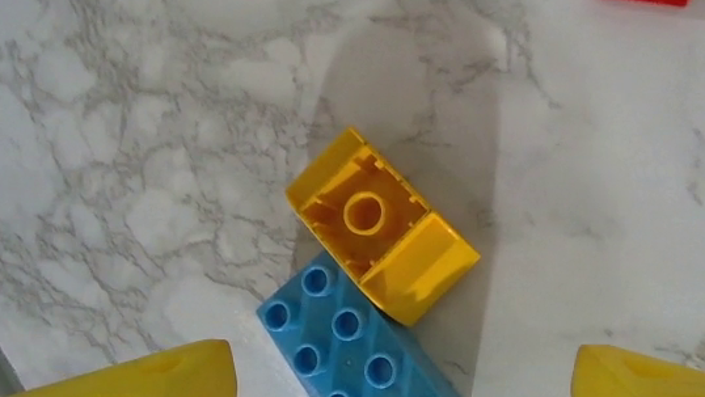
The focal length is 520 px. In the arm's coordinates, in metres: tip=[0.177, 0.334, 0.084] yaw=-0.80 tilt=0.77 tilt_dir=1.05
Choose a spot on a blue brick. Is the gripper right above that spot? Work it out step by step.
Blue brick: pixel (362, 383)
Spot straight below the gripper: (466, 353)
Offset right in the image ≈ -0.026 m
Offset up in the image ≈ -0.008 m
Image right, in the arm's axes = (cos(yaw), sin(yaw)) = (cos(-0.80), sin(-0.80)) = (0.697, -0.717)
Image up, in the arm's axes = (-sin(yaw), cos(yaw)) = (0.717, 0.697)
Move = offset right * image right + offset up * image up = -0.026 * (0.697, -0.717) + (-0.008) * (0.717, 0.697) = (-0.024, 0.013) m
New position = tip + move = (0.177, 0.334) + (-0.024, 0.013) = (0.153, 0.347) m
Distance to move = sqrt((-0.024)^2 + 0.013^2) = 0.027 m
Lined up (within 0.02 m)? 0.027 >= 0.02, so no
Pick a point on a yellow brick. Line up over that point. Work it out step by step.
Yellow brick: pixel (381, 226)
Spot straight below the gripper: (466, 353)
Offset right in the image ≈ -0.020 m
Offset up in the image ≈ 0.036 m
Image right, in the arm's axes = (cos(yaw), sin(yaw)) = (cos(-0.80), sin(-0.80)) = (0.697, -0.717)
Image up, in the arm's axes = (-sin(yaw), cos(yaw)) = (0.717, 0.697)
Move = offset right * image right + offset up * image up = -0.020 * (0.697, -0.717) + 0.036 * (0.717, 0.697) = (0.012, 0.039) m
New position = tip + move = (0.177, 0.334) + (0.012, 0.039) = (0.189, 0.373) m
Distance to move = sqrt(0.012^2 + 0.039^2) = 0.041 m
Lined up to begin with (within 0.02 m)? 0.041 >= 0.02, so no
